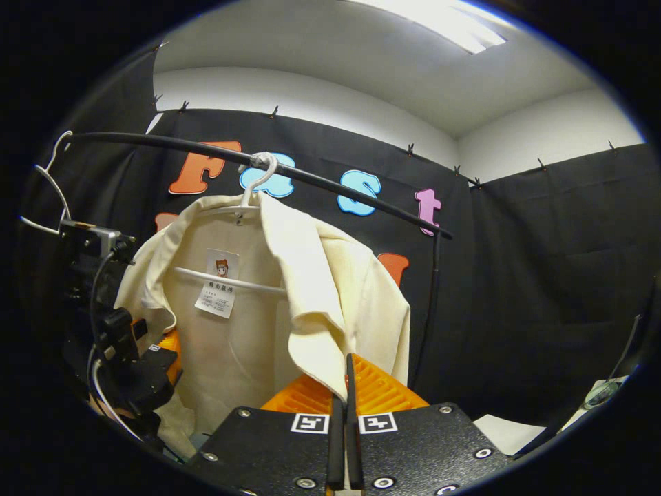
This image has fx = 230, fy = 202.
what is distance between the rail at [251, 162] and pixel [463, 118]
a. 24.2 centimeters
b. 251.9 centimeters
c. 115.4 centimeters
d. 52.8 centimeters
b

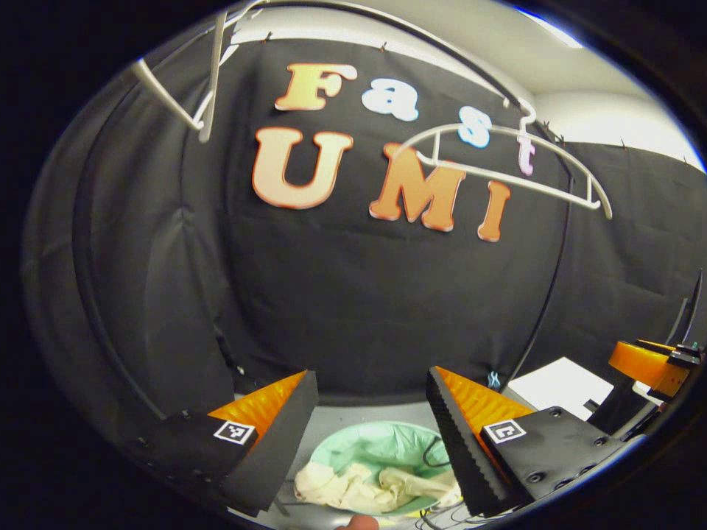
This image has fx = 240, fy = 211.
what is distance between pixel [367, 152] and pixel [414, 430]
a. 113.4 centimeters
b. 46.7 centimeters
c. 30.0 centimeters
d. 72.8 centimeters
a

